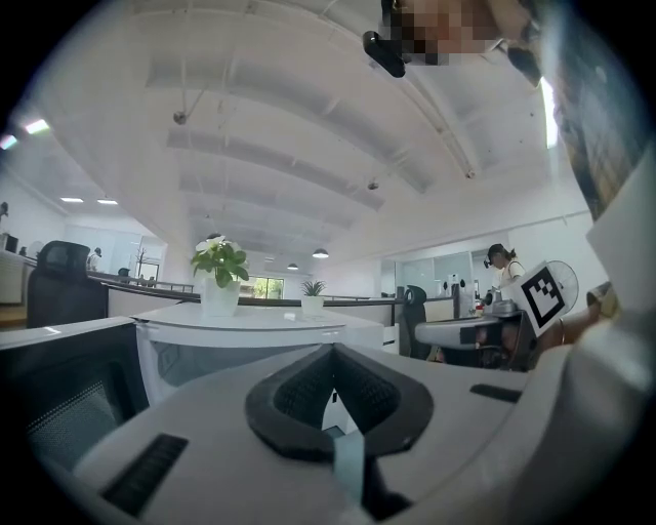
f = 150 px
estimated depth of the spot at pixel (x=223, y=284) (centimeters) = 22.6
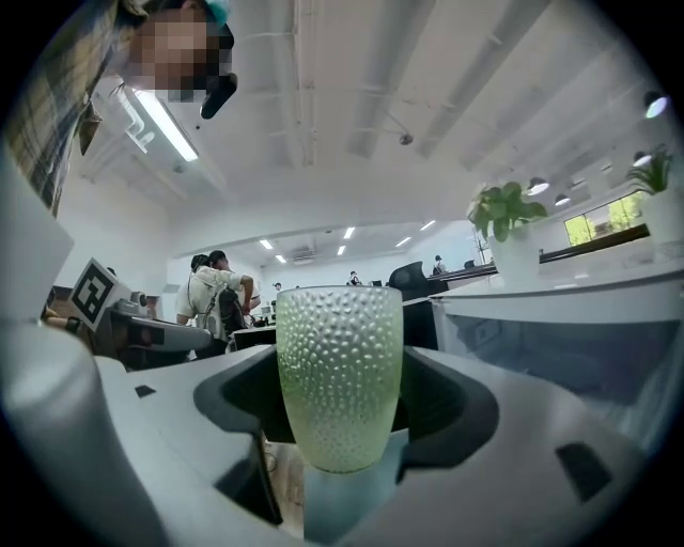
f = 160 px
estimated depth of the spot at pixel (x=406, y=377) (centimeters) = 7.2
